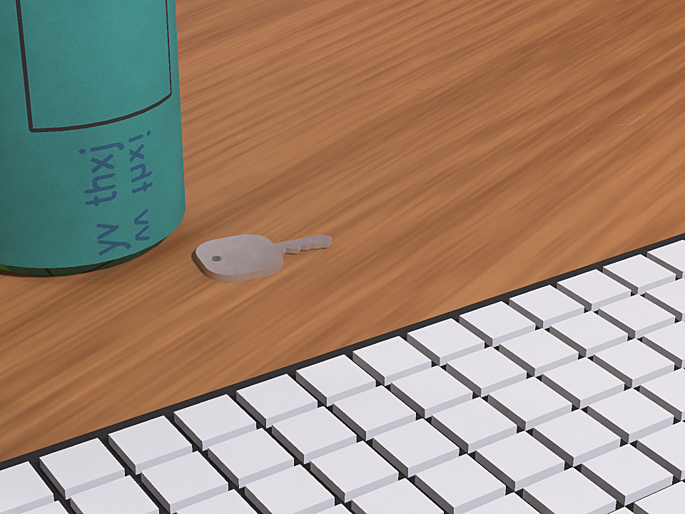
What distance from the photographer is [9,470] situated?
0.360 meters

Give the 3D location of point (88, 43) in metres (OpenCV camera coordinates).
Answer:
(-0.079, -0.066, 0.446)

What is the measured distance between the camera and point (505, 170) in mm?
563

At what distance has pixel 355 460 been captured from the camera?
14.34 inches

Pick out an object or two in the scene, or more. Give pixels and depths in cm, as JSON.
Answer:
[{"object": "key", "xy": [250, 255], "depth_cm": 49.2}]

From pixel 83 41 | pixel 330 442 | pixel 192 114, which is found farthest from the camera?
pixel 192 114

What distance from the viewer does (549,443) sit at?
1.225 ft

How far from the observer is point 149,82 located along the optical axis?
468 mm

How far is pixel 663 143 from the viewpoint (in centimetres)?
58.7

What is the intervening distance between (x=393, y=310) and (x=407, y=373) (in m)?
0.064

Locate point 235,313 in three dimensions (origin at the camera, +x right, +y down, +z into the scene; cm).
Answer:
(-3.4, 1.8, 46.3)

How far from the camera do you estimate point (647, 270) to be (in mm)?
455

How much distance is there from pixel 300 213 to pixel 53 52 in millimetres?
122

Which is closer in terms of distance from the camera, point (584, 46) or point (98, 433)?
point (98, 433)

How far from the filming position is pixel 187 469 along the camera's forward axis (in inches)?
14.20

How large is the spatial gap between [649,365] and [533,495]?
0.072 m

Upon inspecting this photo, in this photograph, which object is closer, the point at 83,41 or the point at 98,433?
the point at 98,433

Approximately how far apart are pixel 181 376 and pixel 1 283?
8.7 centimetres
